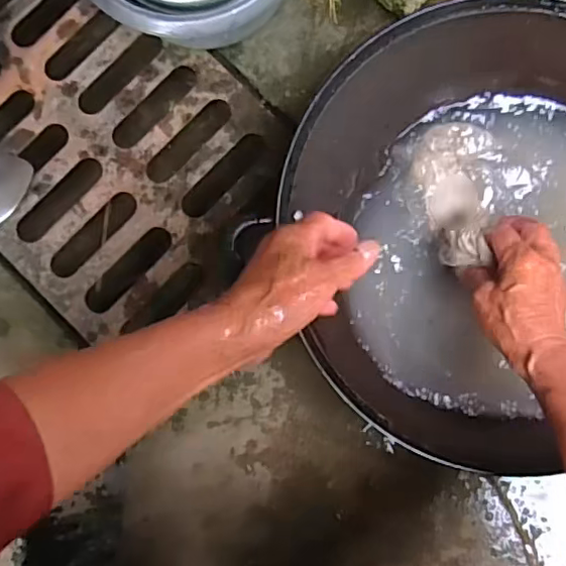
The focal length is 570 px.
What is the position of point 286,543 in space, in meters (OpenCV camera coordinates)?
(0.005, 0.254, 0.562)

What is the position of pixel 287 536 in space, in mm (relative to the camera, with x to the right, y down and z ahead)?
(6, 247, 562)

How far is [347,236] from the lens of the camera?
43.0 centimetres

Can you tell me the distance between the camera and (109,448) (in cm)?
32.2

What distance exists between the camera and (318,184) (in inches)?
19.76

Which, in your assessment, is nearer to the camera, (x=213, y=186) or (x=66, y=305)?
(x=66, y=305)

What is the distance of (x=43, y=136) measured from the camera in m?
0.606

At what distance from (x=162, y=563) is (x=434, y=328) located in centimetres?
34.7

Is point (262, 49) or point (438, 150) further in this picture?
point (262, 49)

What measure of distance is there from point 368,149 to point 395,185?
0.043 meters

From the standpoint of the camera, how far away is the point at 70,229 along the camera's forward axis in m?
0.600

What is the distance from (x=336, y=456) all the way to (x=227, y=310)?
10.87 inches

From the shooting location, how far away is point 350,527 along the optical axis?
555 mm

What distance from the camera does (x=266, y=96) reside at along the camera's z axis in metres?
0.601

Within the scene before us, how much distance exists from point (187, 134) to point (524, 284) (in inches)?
20.26

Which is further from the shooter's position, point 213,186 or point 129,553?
point 213,186

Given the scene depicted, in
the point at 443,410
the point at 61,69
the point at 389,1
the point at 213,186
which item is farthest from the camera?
the point at 213,186

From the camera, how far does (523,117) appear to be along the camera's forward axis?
51.9 centimetres

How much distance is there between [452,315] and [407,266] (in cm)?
6.3

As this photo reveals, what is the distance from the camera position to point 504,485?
53.9cm

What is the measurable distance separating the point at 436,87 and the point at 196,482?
1.461 feet

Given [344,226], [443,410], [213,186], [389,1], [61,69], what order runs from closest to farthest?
1. [344,226]
2. [443,410]
3. [389,1]
4. [61,69]
5. [213,186]

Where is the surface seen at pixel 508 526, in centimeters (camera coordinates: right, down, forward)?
(22.1, 23.6, 53.7)
